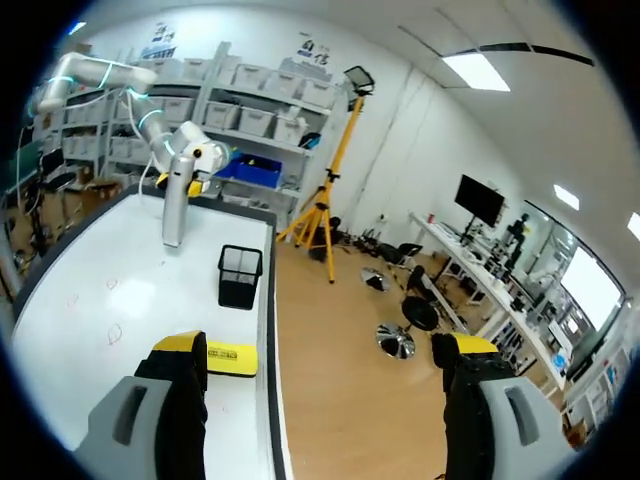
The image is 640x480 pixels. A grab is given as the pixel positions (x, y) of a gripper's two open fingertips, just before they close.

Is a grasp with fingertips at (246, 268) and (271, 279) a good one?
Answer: Yes

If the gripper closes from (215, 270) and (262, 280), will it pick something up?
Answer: Yes

